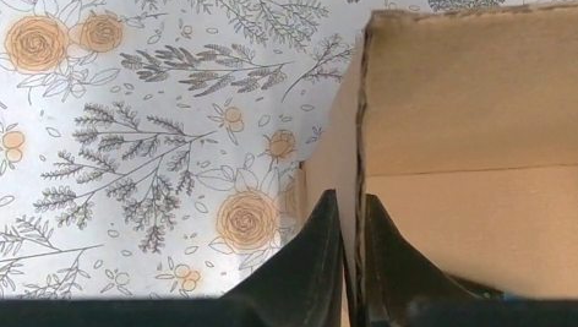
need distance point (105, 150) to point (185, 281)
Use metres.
0.100 metres.
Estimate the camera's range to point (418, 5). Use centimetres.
37.6 centimetres.
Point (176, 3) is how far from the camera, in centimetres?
37.4 centimetres.
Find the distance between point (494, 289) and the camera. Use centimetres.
34.9 centimetres.
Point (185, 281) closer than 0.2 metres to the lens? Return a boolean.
False
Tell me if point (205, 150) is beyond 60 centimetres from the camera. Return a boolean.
False
